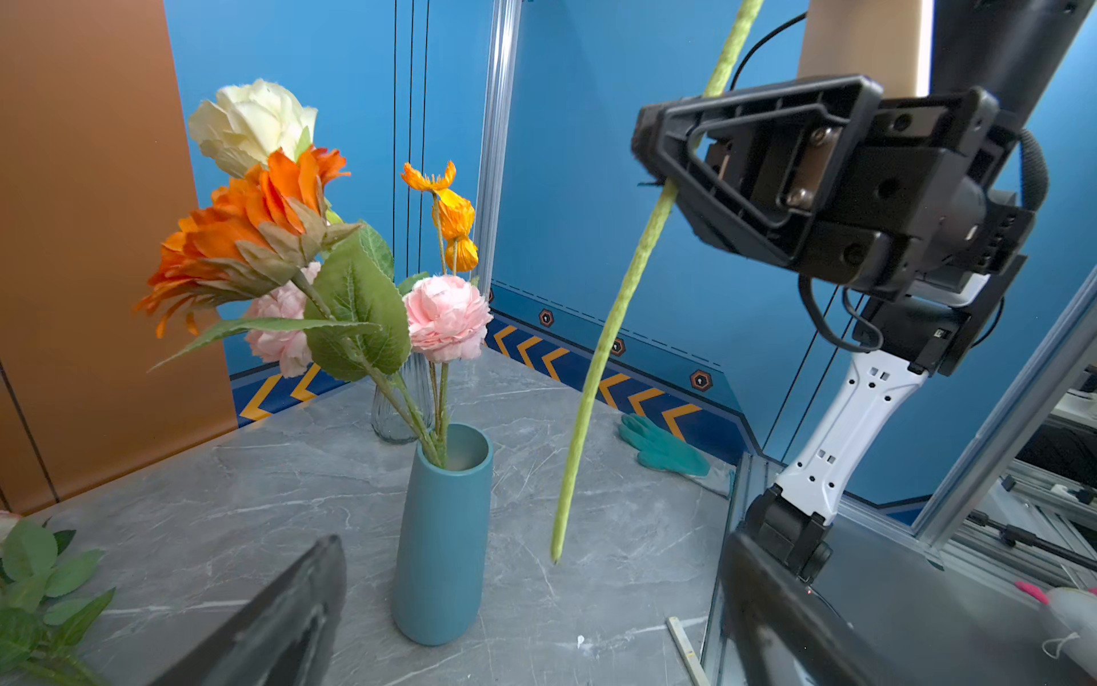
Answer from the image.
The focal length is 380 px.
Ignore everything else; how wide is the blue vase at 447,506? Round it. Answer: 8cm
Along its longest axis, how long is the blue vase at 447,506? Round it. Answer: 22cm
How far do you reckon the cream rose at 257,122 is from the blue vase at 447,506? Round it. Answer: 30cm
